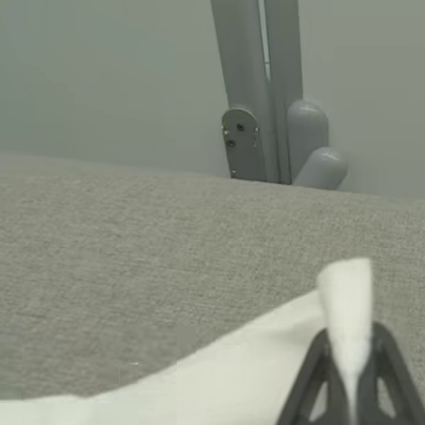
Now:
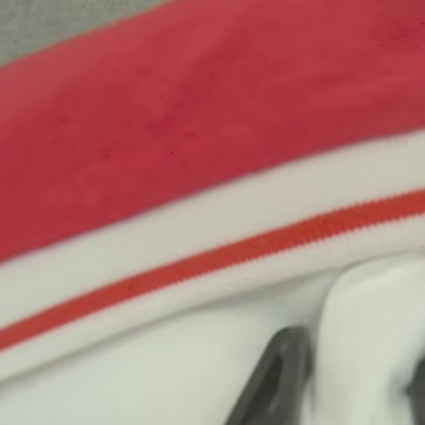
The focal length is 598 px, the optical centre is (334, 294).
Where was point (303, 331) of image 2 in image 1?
moved
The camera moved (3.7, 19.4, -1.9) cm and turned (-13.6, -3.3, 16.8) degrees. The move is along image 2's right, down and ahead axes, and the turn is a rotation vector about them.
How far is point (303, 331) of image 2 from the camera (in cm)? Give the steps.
Match in image 1: it moved, so can't triangulate
Depth by eye ~ 9.2 cm
